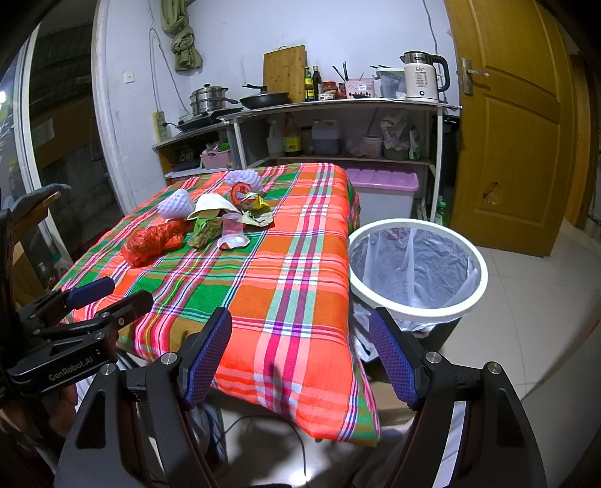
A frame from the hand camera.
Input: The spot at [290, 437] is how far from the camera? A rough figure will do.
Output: About 48 centimeters.
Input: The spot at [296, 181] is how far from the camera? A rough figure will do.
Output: About 53 centimeters.
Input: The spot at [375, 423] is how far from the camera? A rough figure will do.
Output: About 15 centimeters.
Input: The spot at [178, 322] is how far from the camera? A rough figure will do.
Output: About 21 centimeters.
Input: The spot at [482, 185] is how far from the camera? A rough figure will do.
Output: About 85 centimeters.
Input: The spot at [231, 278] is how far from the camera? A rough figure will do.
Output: About 26 centimeters.
